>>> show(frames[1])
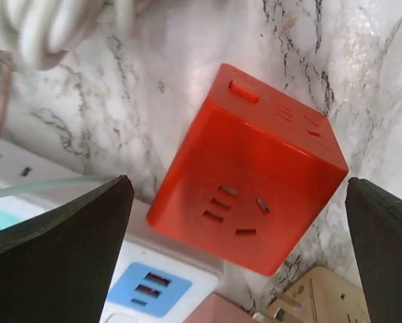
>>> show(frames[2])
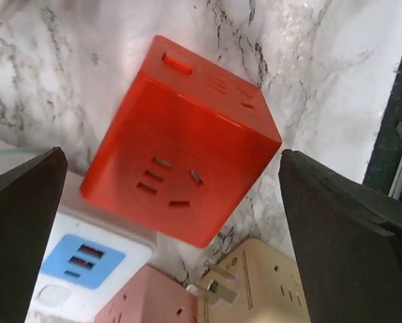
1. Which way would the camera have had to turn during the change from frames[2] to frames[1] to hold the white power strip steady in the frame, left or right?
Right
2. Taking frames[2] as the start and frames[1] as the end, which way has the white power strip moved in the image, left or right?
Right
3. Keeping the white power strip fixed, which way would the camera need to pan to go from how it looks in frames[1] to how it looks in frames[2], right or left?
Right
